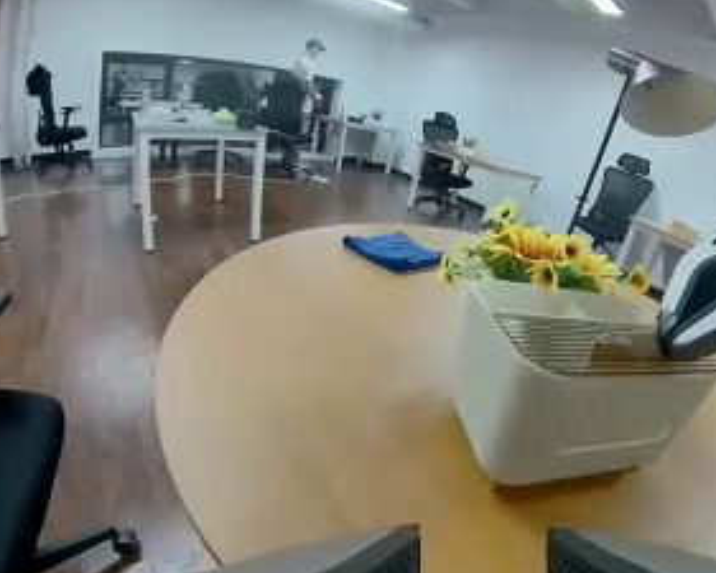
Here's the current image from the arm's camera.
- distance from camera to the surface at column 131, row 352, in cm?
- About 154.4cm
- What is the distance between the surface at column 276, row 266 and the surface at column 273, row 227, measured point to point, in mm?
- About 2612mm
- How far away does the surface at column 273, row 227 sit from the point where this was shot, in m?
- About 3.119m
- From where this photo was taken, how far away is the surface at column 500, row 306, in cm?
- About 30.9cm
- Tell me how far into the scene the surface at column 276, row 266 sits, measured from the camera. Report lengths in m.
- About 0.598m
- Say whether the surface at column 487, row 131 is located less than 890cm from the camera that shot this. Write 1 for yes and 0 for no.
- 1
